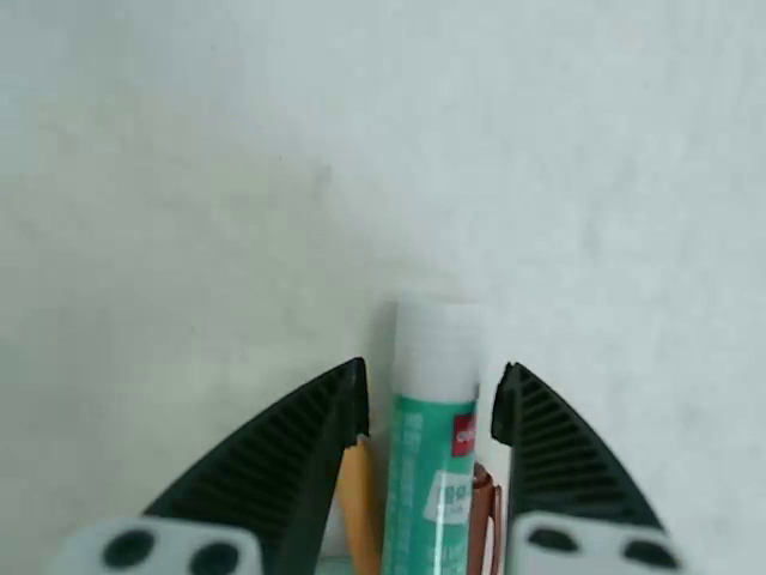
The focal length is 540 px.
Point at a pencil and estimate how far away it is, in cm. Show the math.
Position in the image: (358, 504)
Endpoints: (341, 511), (379, 505)
Size in pixels = √((379 - 341)² + (511 - 505)²) = 38 px
True size ≈ 1.1 cm
Distance from the camera = focal length × true size / size in pixels = 540 × 1.1 / 38 = 15.6 cm
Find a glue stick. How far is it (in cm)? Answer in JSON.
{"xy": [435, 455], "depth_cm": 12.5}
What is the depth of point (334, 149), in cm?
14.8
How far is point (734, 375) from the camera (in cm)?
15.8
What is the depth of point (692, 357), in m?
0.16
